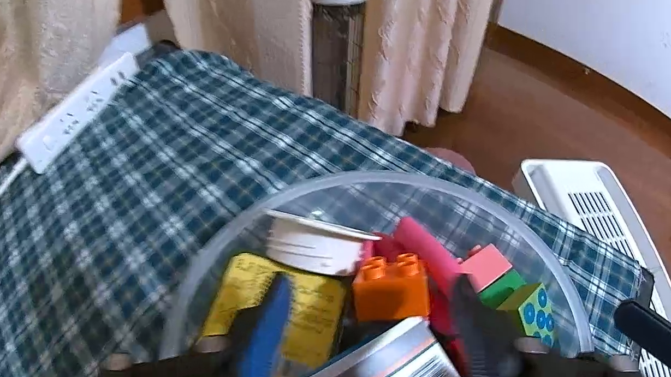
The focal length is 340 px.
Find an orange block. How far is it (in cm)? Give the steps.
Pixel: (387, 289)
Opposite edges: (353, 292), (427, 283)
Size in pixels = √((427 − 353)² + (292 − 283)²) = 75 px
True size ≈ 3.3 cm
Distance = focal length × true size ÷ size in pixels = 340 × 3.3 ÷ 75 = 15.0 cm
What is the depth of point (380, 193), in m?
0.214
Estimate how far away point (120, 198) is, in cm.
22.3
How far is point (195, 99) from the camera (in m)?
0.312
